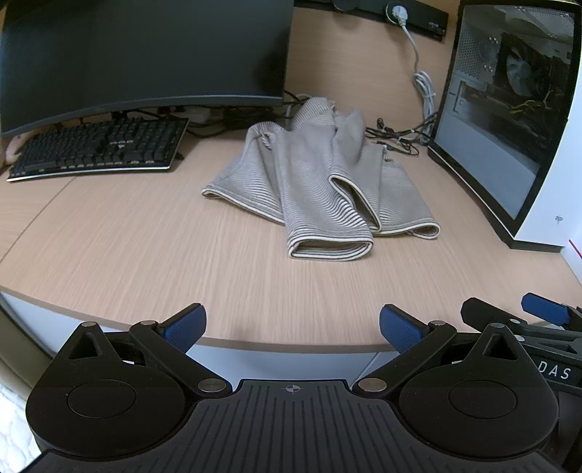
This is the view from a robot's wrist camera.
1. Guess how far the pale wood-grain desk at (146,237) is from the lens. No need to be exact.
~28 centimetres
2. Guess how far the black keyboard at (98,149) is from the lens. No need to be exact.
~36 centimetres
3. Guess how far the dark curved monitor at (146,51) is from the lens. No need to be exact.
~33 centimetres
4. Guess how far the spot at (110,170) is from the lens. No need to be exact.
~37 centimetres
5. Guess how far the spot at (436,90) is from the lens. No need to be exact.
~54 centimetres
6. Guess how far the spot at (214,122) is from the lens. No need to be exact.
~54 centimetres
